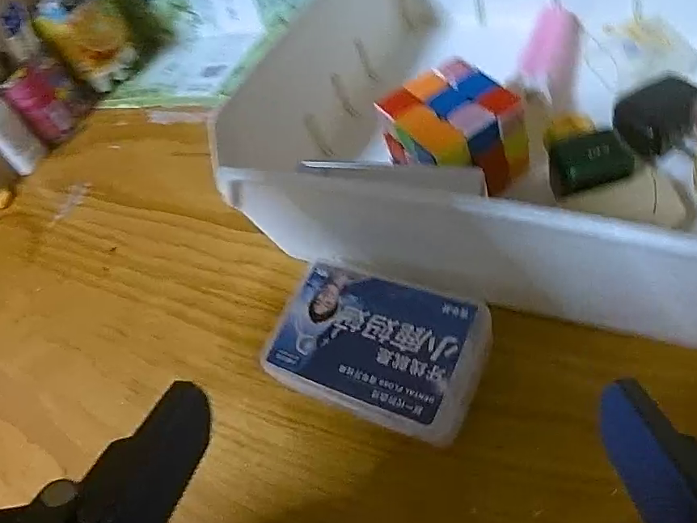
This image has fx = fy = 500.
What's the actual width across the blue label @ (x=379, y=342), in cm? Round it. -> 5 cm
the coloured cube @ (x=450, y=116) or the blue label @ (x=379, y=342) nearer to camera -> the blue label
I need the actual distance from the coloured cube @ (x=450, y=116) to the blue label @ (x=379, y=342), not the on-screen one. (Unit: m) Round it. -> 0.11 m
